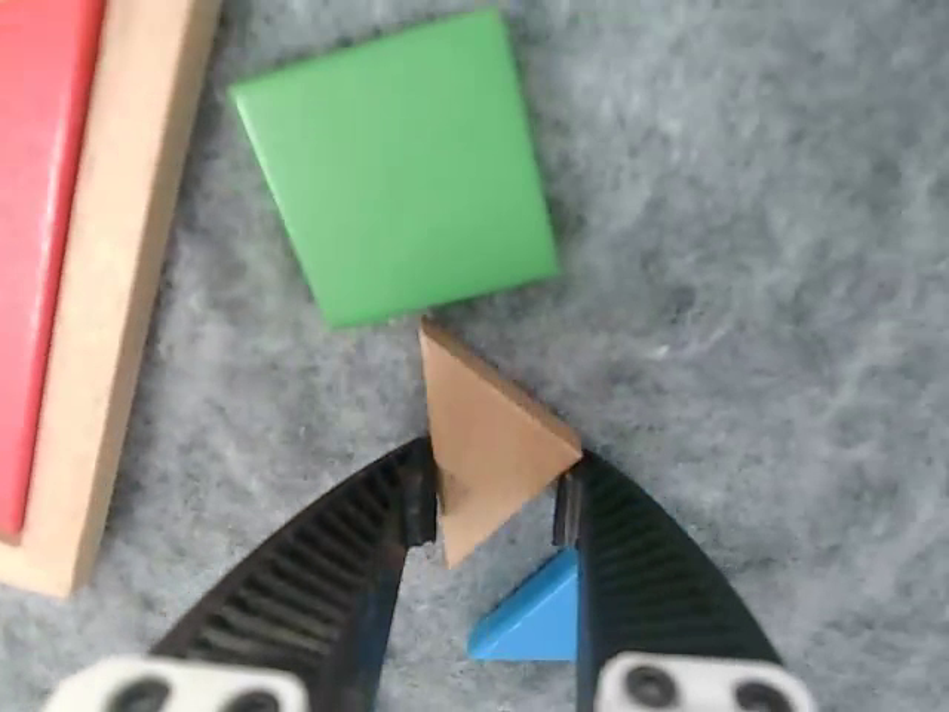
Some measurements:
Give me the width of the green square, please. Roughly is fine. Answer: roughly 0.04 m
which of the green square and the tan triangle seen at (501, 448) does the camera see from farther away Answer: the tan triangle
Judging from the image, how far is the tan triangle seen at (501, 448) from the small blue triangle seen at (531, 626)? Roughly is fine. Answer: roughly 0.04 m
